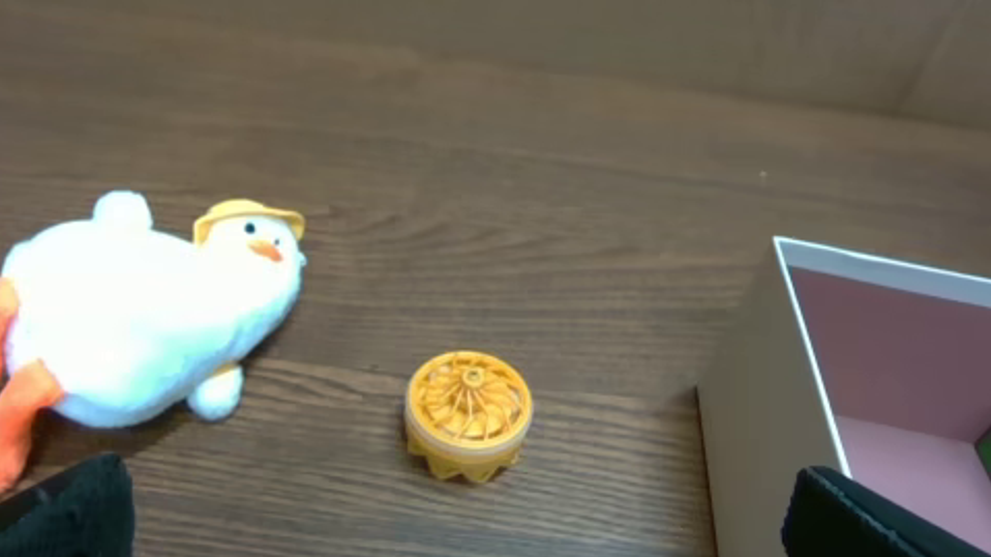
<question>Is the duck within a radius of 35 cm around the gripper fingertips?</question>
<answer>yes</answer>
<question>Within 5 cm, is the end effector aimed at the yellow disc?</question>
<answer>no</answer>
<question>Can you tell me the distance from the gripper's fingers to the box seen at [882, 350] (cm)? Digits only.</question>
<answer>26.7</answer>
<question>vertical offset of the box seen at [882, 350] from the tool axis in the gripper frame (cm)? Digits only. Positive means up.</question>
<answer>-9.4</answer>
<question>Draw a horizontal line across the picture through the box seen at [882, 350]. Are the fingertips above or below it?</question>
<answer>below</answer>
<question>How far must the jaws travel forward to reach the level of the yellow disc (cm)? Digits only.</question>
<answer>15.1</answer>
